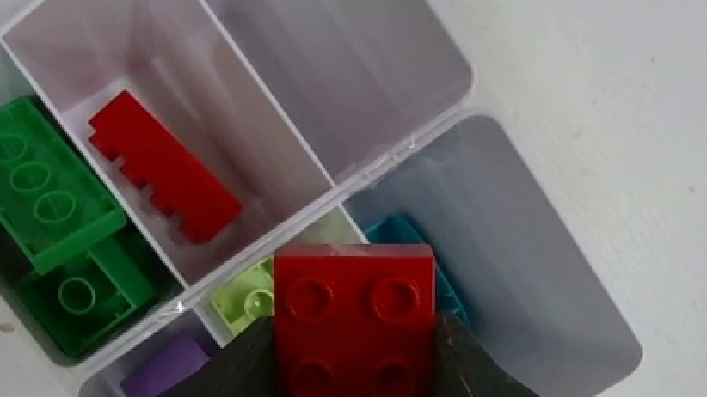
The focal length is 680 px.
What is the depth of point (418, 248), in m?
0.14
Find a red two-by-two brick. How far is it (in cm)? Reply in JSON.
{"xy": [159, 162], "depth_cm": 26.0}
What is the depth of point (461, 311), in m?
0.28
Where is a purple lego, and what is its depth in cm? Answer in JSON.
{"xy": [181, 356], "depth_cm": 25.7}
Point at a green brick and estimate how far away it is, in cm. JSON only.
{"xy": [9, 157], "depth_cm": 22.8}
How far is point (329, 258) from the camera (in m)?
0.13
